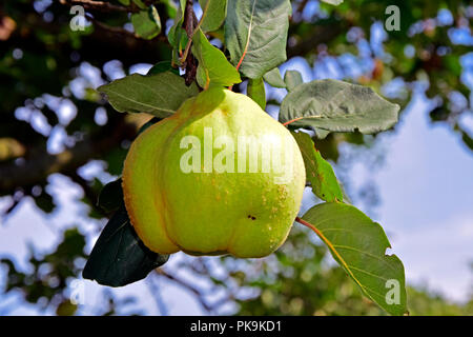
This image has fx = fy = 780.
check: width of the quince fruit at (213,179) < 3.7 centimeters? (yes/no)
No.
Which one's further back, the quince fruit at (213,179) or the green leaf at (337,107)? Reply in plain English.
Of the pair the quince fruit at (213,179) and the green leaf at (337,107), the one farther out is the green leaf.
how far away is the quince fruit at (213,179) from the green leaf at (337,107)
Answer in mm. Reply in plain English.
The actual distance between the green leaf at (337,107) and the quince fruit at (213,179) is close to 110 millimeters.
